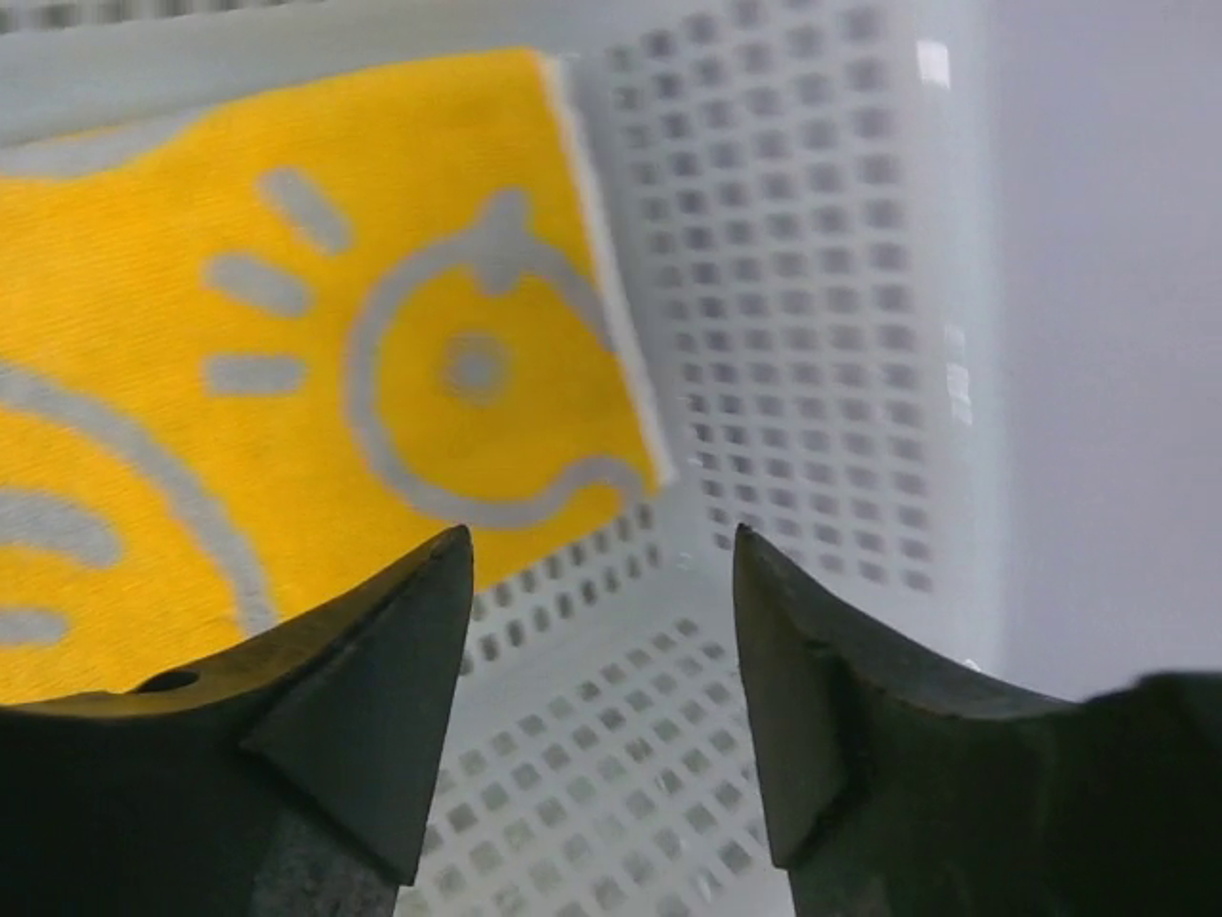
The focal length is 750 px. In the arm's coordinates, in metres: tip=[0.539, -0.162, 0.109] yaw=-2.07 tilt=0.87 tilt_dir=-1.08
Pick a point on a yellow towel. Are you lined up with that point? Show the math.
Yellow towel: at (308, 339)
Going straight down, the gripper lands at: (480, 487)
Gap right in the image ≈ -0.041 m
Gap up in the image ≈ 0.040 m
Image right, in the arm's axes = (cos(yaw), sin(yaw)) = (cos(-2.07), sin(-2.07)) = (-0.479, -0.878)
Image up, in the arm's axes = (-sin(yaw), cos(yaw)) = (0.878, -0.479)
Move = gap right × image right + gap up × image up = -0.041 × (-0.479, -0.878) + 0.040 × (0.878, -0.479) = (0.055, 0.017) m
Goal = tip + move = (0.539, -0.162) + (0.055, 0.017) = (0.594, -0.145) m
Length of the move = √(0.055² + 0.017²) = 0.058 m
Lined up (within 0.02 m)? 0.058 ≥ 0.02, so no
